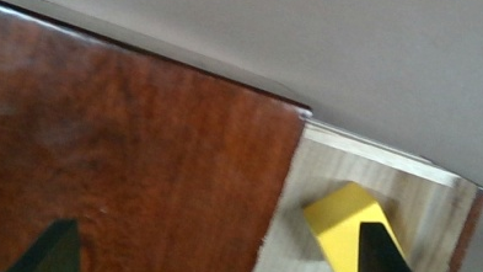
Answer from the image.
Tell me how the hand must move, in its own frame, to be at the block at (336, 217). Right by 72 mm, then down by 60 mm, then forward by 168 mm.
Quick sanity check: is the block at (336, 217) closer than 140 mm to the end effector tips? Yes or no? No.
